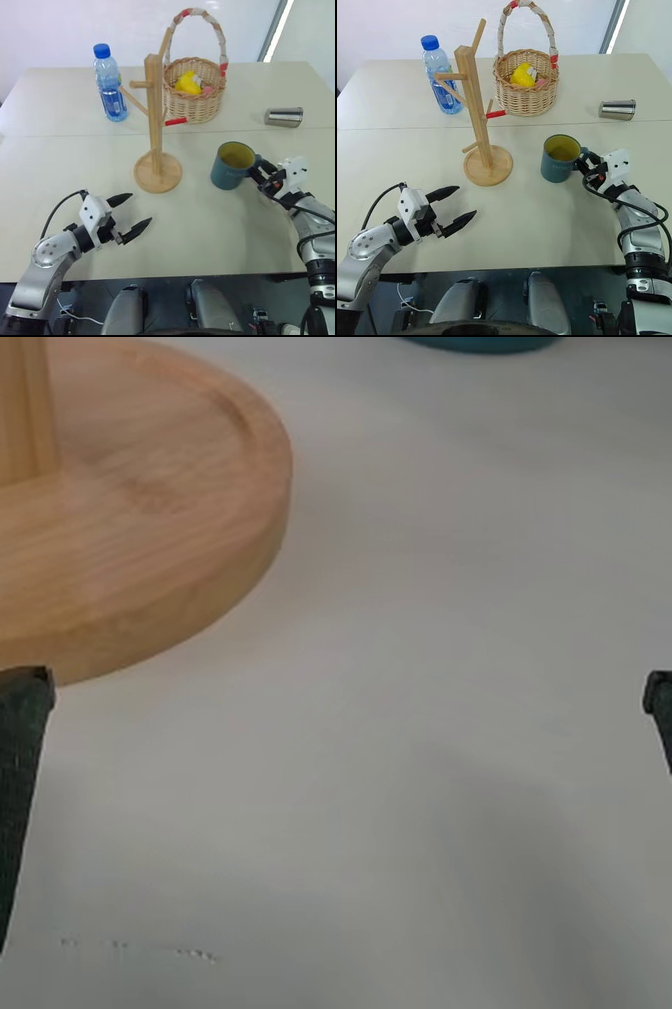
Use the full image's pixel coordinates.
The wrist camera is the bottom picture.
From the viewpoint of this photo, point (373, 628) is 18.2 cm away.
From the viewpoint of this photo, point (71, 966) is 12.2 cm away.
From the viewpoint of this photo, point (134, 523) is 18.5 cm away.
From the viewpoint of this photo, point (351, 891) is 13.6 cm away.
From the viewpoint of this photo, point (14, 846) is 9.0 cm away.
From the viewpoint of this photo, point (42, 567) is 17.2 cm away.
